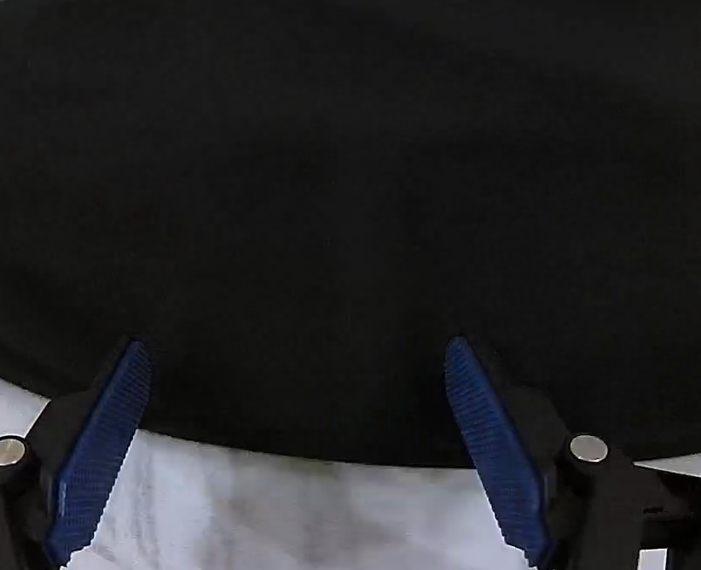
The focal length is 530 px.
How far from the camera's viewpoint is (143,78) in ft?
0.569

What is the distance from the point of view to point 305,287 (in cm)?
14.3

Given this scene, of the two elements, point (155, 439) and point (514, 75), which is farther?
point (514, 75)

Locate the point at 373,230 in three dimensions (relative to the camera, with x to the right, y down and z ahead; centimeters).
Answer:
(0.6, -1.5, 14.8)

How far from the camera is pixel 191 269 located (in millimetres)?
147

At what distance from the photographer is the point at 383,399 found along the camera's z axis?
134mm

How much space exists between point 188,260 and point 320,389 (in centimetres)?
5.3

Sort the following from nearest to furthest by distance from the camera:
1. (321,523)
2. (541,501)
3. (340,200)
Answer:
1. (541,501)
2. (321,523)
3. (340,200)

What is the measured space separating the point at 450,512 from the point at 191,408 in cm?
7.4

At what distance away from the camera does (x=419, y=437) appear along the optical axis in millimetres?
131

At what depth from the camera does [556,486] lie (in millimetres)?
76

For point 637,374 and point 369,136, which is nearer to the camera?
point 637,374

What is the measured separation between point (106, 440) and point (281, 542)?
0.060 meters

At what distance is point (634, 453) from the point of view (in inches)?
4.92

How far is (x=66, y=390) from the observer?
0.454ft

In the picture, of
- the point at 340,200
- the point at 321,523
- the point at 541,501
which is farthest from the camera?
the point at 340,200

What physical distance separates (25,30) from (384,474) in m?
0.238

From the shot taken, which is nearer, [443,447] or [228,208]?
[443,447]

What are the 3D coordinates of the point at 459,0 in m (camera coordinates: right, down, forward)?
(0.044, -0.106, 0.177)

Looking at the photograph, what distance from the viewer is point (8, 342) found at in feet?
0.464

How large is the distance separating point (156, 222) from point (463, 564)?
0.432 ft

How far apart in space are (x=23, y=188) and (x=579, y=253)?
0.185 meters

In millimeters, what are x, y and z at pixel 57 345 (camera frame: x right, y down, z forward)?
(-87, 21, 141)
